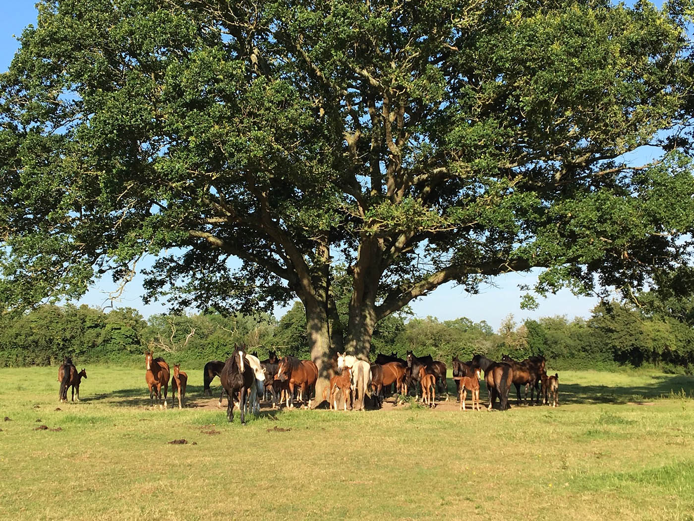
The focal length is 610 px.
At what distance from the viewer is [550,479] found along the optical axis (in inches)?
323

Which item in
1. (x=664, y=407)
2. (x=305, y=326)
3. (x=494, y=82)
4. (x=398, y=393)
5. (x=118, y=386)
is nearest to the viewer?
(x=494, y=82)

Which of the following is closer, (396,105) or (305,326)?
(396,105)

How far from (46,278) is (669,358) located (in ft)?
132

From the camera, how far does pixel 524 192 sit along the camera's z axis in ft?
52.7

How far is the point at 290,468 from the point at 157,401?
11.7 m

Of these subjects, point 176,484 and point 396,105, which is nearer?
point 176,484

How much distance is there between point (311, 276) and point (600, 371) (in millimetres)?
29620

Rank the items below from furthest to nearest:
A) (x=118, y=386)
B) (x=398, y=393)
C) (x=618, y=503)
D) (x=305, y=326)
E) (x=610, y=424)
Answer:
(x=305, y=326) → (x=118, y=386) → (x=398, y=393) → (x=610, y=424) → (x=618, y=503)

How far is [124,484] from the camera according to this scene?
8.01 m

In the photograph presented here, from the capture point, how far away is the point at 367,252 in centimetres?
1884

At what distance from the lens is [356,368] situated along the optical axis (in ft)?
58.2

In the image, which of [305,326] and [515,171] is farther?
[305,326]

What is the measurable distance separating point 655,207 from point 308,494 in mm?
12039

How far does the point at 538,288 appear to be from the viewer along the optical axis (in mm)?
16281

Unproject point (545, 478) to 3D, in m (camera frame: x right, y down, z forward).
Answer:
(2.67, 2.93, 8.27)

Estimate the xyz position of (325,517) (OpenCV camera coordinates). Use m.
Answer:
(-0.23, 2.78, 6.64)

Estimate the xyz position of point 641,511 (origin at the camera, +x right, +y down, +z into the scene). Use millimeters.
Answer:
(3149, 2682, 6582)

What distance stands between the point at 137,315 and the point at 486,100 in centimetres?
4072

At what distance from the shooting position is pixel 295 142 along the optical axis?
1562cm

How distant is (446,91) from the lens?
16578 mm

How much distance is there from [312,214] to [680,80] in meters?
10.7

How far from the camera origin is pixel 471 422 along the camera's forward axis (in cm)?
1446
